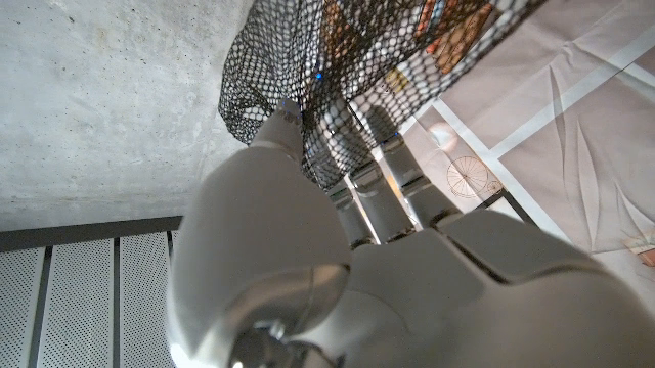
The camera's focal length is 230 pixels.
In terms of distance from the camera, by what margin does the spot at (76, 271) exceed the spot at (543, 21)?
57.2 centimeters
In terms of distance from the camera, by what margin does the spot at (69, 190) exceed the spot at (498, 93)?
47.2 centimeters
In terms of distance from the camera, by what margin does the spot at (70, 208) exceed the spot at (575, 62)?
59.2 centimeters
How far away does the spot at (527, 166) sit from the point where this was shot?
33.3 centimeters
